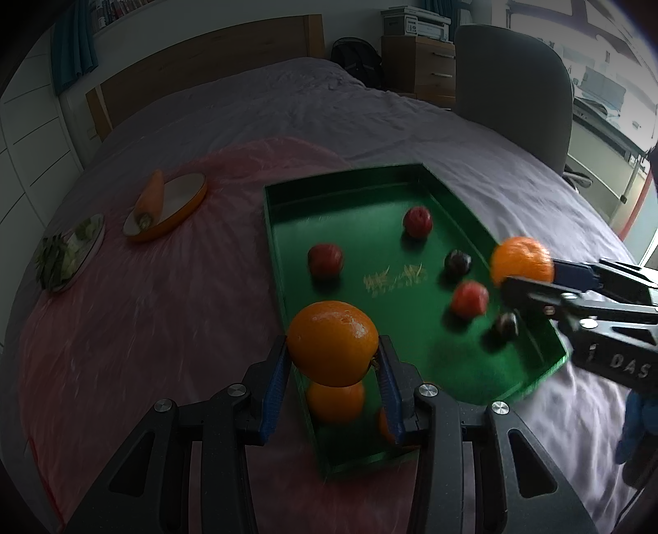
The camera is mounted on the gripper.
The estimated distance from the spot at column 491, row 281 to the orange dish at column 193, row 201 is 399 millimeters.
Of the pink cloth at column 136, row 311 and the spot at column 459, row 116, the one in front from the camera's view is the pink cloth at column 136, row 311.
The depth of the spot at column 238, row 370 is 178 millimeters.
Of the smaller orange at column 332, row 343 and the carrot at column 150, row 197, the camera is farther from the carrot.
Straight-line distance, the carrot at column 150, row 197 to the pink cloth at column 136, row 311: 202 millimeters.
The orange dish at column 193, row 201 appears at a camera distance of 324 millimeters.
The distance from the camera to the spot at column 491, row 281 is 220 millimeters.
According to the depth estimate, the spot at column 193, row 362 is 182 millimeters from the camera.
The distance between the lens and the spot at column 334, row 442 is 146 millimeters.
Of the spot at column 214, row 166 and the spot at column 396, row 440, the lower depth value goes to the spot at column 396, row 440.
